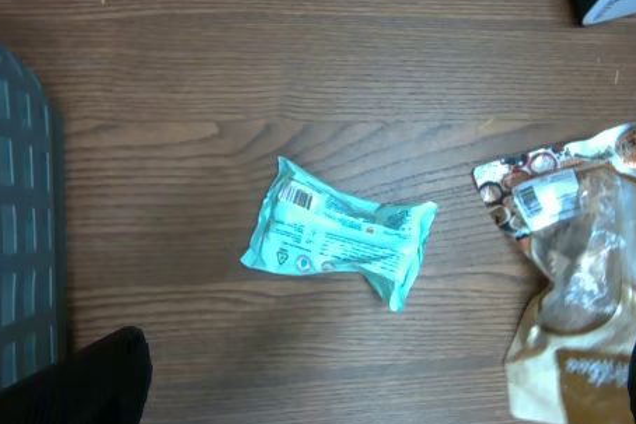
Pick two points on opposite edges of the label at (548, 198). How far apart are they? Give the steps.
True size ≈ 3.9 cm
Endpoints: (542, 178), (556, 222)
Apparent size = √((556 - 542)² + (222 - 178)²) = 46 px
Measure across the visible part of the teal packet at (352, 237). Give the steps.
True size ≈ 12.5 cm
Endpoints: (261, 210), (422, 259)
Apparent size = √((422 - 261)² + (259 - 210)²) = 168 px
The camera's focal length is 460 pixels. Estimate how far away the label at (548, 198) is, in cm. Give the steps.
Depth = focal length · true size / apparent size = 460 · 3.9 / 46 = 39.0 cm
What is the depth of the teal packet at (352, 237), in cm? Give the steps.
Depth = focal length · true size / apparent size = 460 · 12.5 / 168 = 34.2 cm
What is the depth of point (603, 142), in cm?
40.1
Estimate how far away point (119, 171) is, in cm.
33.8
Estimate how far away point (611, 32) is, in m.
0.412
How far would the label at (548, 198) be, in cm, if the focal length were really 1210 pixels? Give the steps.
Depth = focal length · true size / apparent size = 1210 · 3.9 / 46 = 102.6 cm
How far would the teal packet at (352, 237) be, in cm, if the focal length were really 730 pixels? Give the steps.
Depth = focal length · true size / apparent size = 730 · 12.5 / 168 = 54.3 cm
